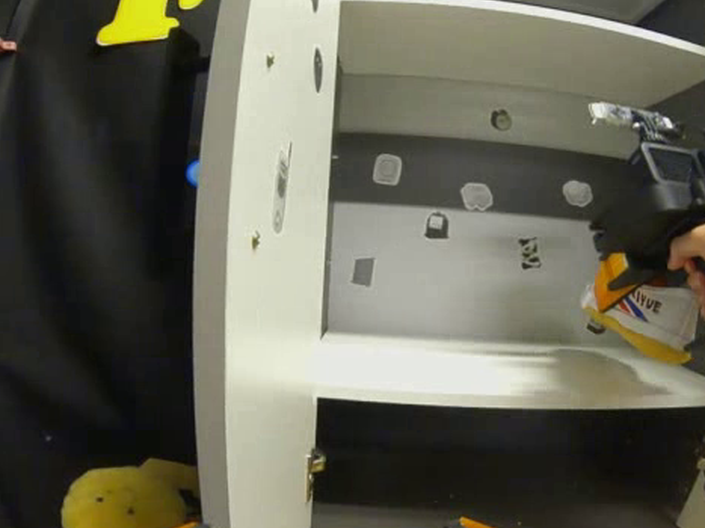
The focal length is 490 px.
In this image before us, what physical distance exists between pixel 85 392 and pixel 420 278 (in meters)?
0.702

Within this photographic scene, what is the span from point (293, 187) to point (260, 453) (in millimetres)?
179

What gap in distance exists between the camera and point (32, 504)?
2.514 ft

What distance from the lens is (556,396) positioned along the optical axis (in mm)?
421

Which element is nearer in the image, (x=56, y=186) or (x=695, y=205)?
(x=695, y=205)

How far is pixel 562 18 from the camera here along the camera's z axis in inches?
16.88

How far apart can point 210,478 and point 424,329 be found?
55.1 cm

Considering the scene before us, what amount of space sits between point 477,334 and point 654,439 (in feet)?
1.064

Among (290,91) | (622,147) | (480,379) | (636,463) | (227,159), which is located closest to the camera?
(227,159)

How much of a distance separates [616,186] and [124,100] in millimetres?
913

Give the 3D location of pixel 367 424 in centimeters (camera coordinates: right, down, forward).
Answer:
(2.4, 27.2, 68.5)

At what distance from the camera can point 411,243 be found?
707 mm

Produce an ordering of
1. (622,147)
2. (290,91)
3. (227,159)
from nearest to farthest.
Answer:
(227,159) → (290,91) → (622,147)

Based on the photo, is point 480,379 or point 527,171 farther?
point 527,171

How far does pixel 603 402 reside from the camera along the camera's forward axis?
0.416m

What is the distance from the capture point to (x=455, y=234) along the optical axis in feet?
2.300

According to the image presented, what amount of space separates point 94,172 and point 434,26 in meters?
0.691

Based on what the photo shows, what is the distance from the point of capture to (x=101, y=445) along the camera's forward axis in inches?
32.83

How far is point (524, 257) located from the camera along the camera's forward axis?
0.694 m

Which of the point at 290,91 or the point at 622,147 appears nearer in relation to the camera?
the point at 290,91

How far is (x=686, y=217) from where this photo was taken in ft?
1.018

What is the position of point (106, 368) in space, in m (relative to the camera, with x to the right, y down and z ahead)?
(-0.487, 0.229, 0.845)

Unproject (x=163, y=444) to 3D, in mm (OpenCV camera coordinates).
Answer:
(-387, 417, 873)
